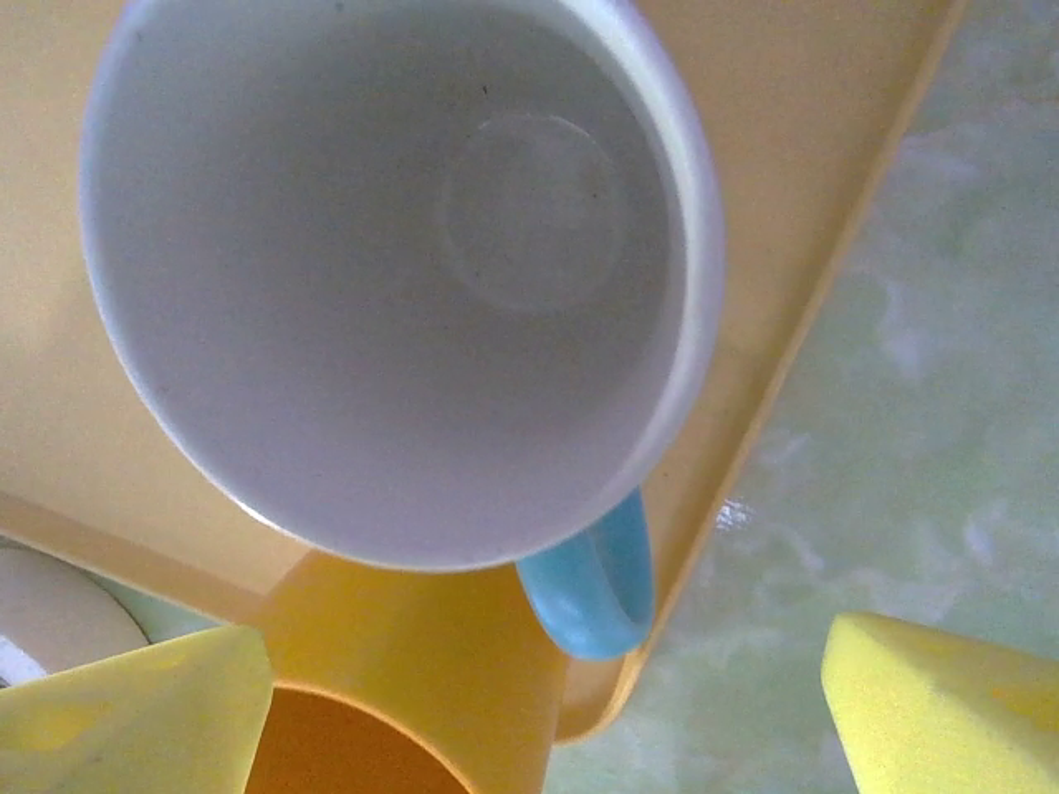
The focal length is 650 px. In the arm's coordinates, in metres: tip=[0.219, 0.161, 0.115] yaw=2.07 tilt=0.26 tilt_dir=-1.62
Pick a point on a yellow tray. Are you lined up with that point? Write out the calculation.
Yellow tray: pixel (806, 86)
Going straight down, the gripper lands at: (556, 617)
Gap right in the image ≈ 0.045 m
Gap up in the image ≈ 0.086 m
Image right, in the arm's axes = (cos(yaw), sin(yaw)) = (cos(2.07), sin(2.07)) = (-0.479, 0.878)
Image up, in the arm's axes = (-sin(yaw), cos(yaw)) = (-0.878, -0.479)
Move = gap right × image right + gap up × image up = 0.045 × (-0.479, 0.878) + 0.086 × (-0.878, -0.479) = (-0.097, -0.002) m
Target = tip + move = (0.219, 0.161) + (-0.097, -0.002) = (0.122, 0.159) m
Length of the move = √((-0.097)² + (-0.002)²) = 0.097 m
Lined up (within 0.02 m)? 0.097 ≥ 0.02, so no
